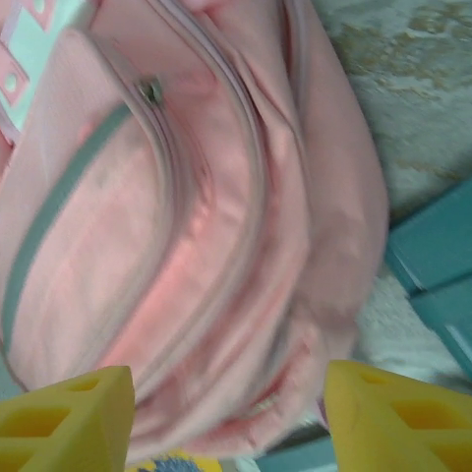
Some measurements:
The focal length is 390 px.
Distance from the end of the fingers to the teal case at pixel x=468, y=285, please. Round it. I estimate 0.17 meters.
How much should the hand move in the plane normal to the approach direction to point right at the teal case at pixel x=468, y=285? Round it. Shift 0.13 meters right and 0.04 meters down.
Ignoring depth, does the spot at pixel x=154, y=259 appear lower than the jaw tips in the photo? No.
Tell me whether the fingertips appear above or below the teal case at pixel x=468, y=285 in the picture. The fingertips appear below the teal case at pixel x=468, y=285 in the picture.
